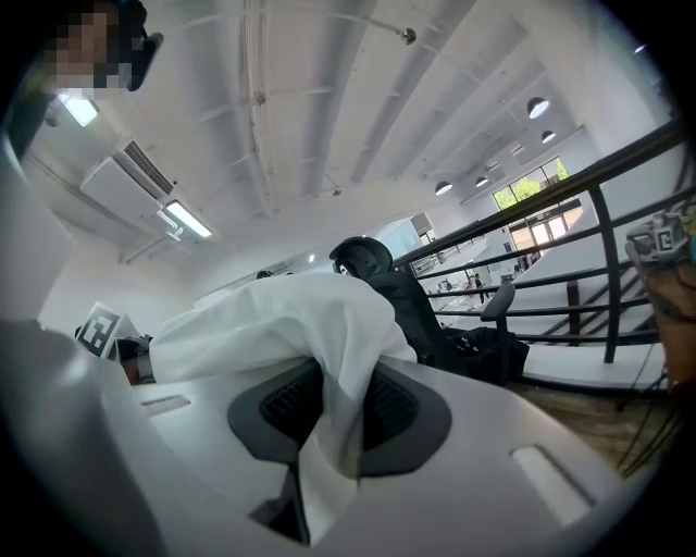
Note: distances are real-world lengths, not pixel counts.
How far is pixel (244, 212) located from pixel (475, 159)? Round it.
Estimated: 781 centimetres.
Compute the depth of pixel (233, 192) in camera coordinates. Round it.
Looks like 259 centimetres.
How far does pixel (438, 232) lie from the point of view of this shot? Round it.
577 centimetres or so.
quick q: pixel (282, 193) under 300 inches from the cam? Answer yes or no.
Yes
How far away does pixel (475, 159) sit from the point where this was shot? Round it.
441 centimetres from the camera.
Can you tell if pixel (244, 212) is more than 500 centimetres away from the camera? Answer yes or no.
No
